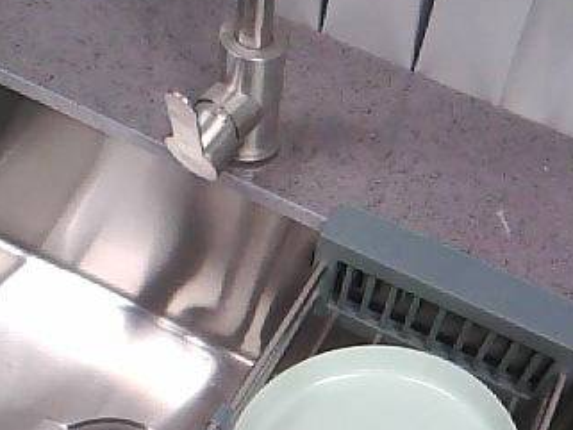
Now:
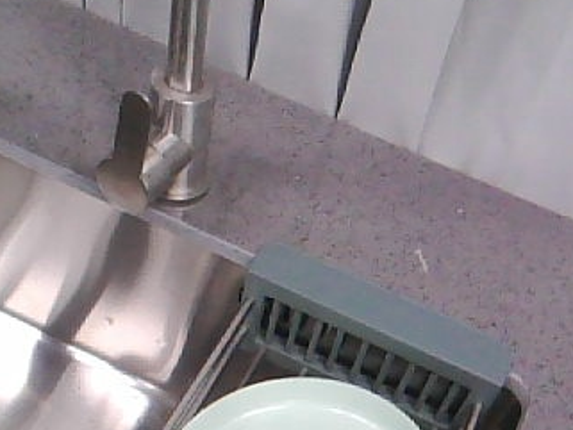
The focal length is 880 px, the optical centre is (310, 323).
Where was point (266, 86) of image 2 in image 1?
[340, 38]
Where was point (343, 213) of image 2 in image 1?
[420, 172]
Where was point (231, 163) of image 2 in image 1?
[302, 120]
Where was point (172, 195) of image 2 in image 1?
[242, 156]
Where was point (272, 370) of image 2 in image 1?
[345, 336]
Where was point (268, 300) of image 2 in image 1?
[341, 265]
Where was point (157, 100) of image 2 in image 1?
[226, 58]
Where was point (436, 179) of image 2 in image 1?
[519, 134]
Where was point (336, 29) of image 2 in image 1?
out of view
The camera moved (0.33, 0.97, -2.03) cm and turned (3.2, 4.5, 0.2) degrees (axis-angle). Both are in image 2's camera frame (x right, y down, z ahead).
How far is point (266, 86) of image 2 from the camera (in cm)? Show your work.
In image 1: (340, 38)
Lens distortion: small
Corrected for the turn = (340, 38) rotated by (-3.2, -4.5, -0.2) degrees = (270, 91)
Shift in y = 91 - 86 = 5 px, too small to triangulate
Depth by eye ≈ 73.2 cm
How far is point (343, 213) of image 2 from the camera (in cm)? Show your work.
In image 1: (420, 172)
Lens distortion: small
Corrected for the turn = (420, 172) rotated by (-3.2, -4.5, -0.2) degrees = (349, 223)
Shift in y = 223 - 213 = 10 px
Pixels from centre = 223 - 323 = -100 px
Depth = (focal length * move down - pixels from centre * move ahead) / shift = (880 * 0.97 - (-100) * (-2.03)) / 10 = (853.6 - 203) / 10 = 650.6 / 10 = 65.1 cm
